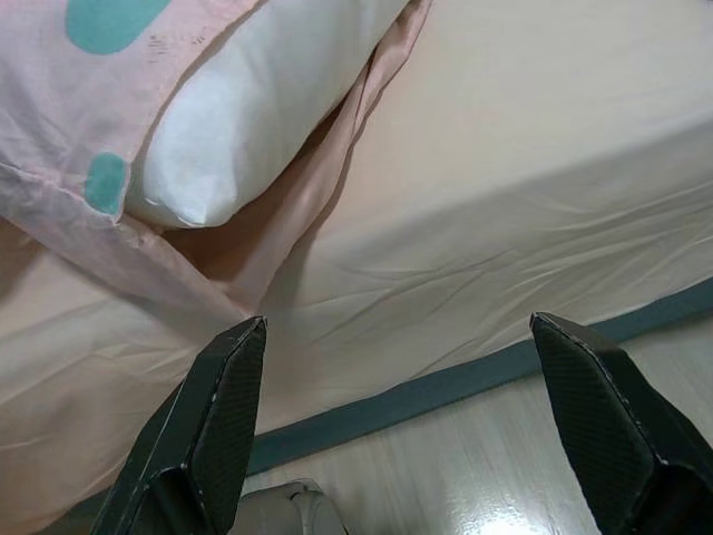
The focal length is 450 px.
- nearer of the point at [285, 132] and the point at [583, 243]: point at [285, 132]
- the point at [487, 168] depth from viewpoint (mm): 312
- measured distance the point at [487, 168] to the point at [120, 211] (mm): 231
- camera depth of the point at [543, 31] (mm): 374
